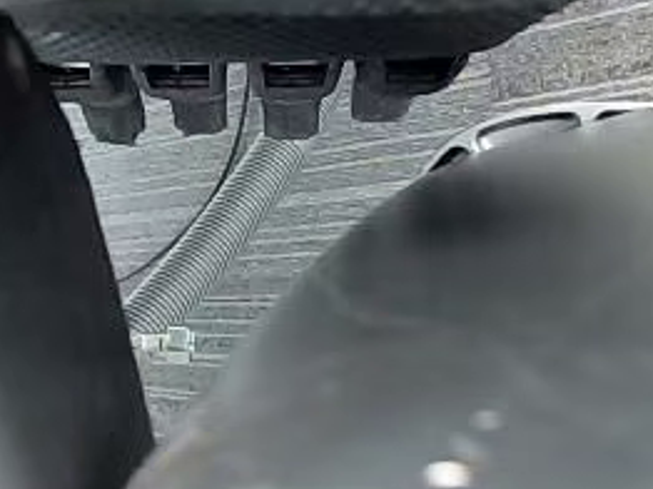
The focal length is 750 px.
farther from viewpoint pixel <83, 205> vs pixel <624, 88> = Pixel <624, 88>.
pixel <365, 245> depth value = 10 centimeters.
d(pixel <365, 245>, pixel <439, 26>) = 3 centimeters.
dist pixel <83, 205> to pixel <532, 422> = 4 centimeters.
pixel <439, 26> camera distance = 9 centimeters.
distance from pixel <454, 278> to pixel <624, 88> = 56 centimeters.
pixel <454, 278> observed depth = 8 centimeters.
